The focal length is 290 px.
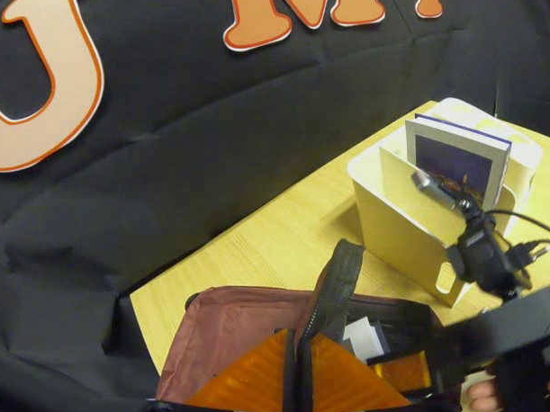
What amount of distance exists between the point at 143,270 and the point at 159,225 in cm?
14.4

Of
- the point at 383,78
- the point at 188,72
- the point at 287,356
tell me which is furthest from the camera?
the point at 383,78

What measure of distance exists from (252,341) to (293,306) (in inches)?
3.10

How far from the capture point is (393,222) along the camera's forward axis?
37.7 cm

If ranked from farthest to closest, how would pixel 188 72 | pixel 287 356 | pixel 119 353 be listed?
pixel 119 353 > pixel 188 72 > pixel 287 356

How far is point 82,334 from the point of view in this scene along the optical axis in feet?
1.38

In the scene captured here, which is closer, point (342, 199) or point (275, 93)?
point (275, 93)

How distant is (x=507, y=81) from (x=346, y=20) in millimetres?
1161

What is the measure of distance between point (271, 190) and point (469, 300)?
47.5cm

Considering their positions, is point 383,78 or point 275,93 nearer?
point 275,93

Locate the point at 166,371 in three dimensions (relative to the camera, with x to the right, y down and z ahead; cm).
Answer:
(-15.2, 25.5, 31.3)

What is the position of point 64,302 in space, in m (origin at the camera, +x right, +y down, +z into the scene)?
(-0.437, 0.215, 0.443)

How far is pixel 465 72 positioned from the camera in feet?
2.59

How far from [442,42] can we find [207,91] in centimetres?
72.7

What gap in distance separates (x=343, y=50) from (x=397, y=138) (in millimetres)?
234

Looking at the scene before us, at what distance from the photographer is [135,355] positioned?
0.49 metres

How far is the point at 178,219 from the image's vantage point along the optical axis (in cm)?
54.4

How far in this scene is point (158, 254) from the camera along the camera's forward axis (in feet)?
1.87

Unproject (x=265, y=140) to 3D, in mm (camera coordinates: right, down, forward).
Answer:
(-18, -144, 544)

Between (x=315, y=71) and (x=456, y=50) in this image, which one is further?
(x=456, y=50)

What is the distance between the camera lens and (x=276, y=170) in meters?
0.61

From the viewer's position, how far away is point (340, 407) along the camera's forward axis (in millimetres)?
69

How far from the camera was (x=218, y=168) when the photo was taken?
0.52m
